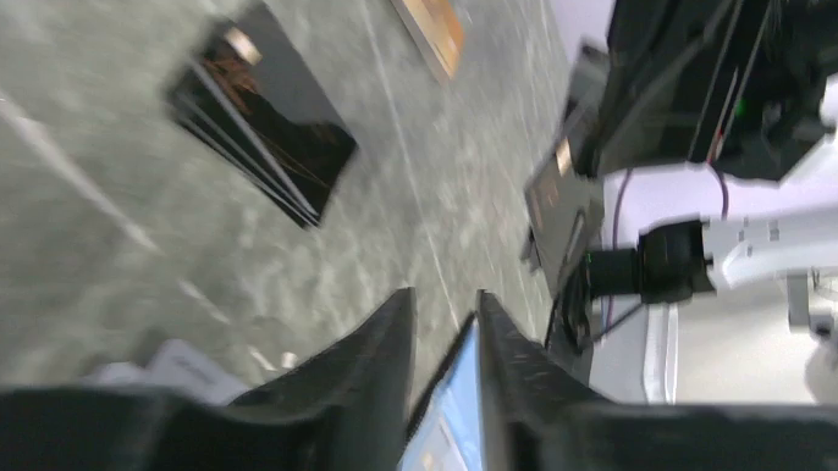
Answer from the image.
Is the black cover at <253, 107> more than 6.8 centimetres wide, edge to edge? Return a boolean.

True

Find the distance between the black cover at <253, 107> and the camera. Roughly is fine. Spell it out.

Twenty-three centimetres.

